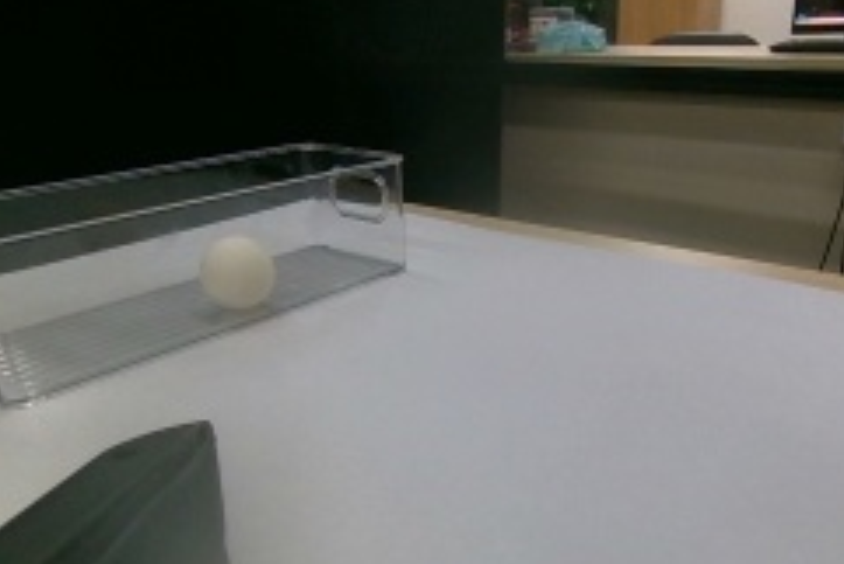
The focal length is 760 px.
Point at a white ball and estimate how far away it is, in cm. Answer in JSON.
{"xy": [239, 267], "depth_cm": 40.3}
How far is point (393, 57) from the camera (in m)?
1.133
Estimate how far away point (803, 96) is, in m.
1.464
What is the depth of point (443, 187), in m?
1.279
